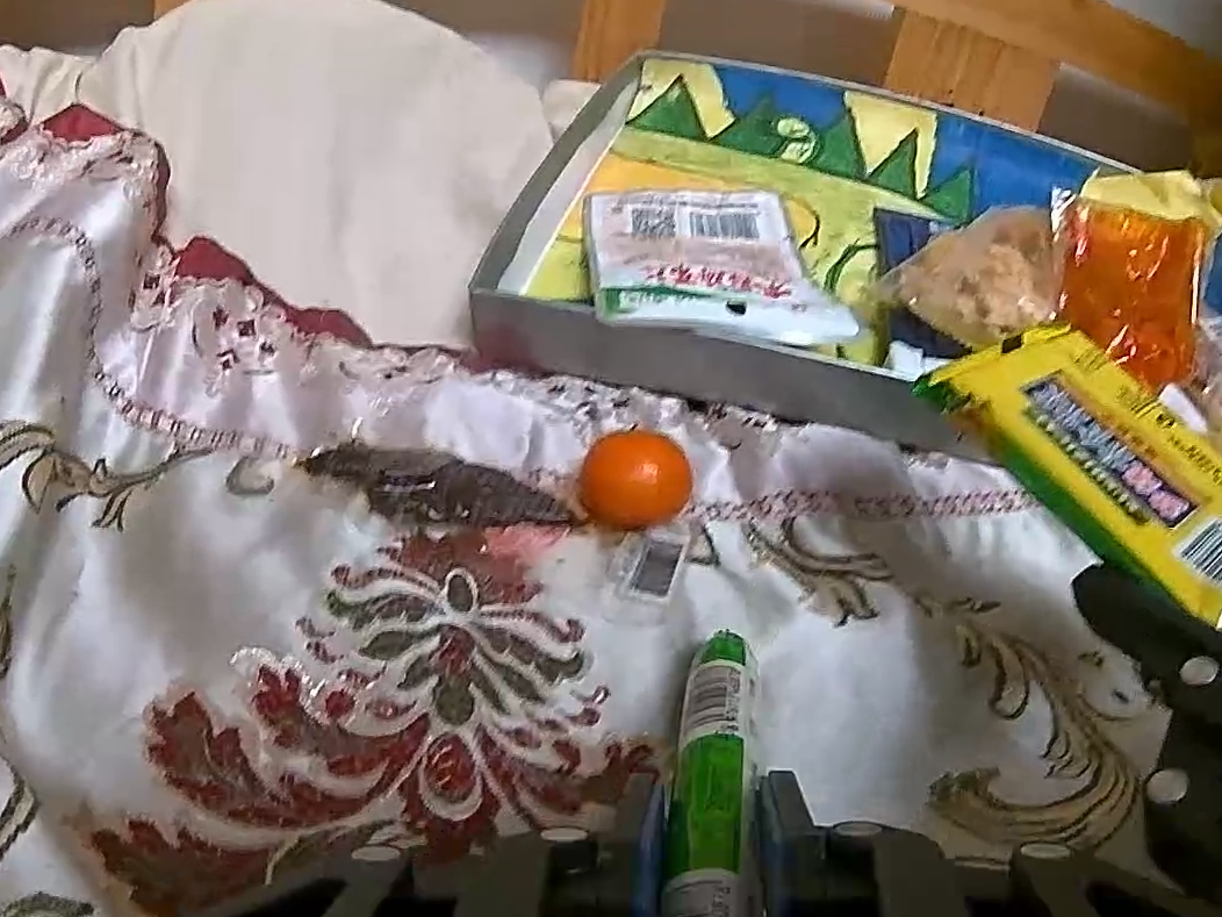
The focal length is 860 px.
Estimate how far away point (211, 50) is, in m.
0.313
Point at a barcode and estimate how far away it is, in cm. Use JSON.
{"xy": [1216, 549], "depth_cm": 17.0}
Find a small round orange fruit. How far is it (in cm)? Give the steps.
Location: (635, 475)
Opposite edges: (578, 487), (690, 471)
Apparent size = sqrt((690 - 578)**2 + (487 - 471)**2) = 113 px
Physical size ~ 3.4 cm
Distance = focal length * physical size / apparent size = 860 * 3.4 / 113 = 25.9 cm
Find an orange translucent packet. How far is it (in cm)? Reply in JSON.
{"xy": [1133, 271], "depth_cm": 31.0}
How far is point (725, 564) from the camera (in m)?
0.261
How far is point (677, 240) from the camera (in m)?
0.366
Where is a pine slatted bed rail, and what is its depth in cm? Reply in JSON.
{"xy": [984, 34], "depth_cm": 44.4}
